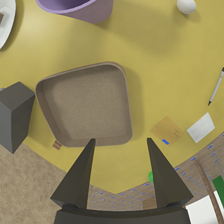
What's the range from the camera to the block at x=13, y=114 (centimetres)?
around 17.4 cm
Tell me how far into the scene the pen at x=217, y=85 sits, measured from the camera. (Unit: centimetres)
around 18.5 cm
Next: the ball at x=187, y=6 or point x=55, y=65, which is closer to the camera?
the ball at x=187, y=6
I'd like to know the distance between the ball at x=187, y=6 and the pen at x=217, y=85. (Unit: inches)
around 6.9 in
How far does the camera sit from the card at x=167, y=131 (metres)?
around 0.259 m
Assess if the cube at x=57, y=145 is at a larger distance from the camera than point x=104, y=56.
yes
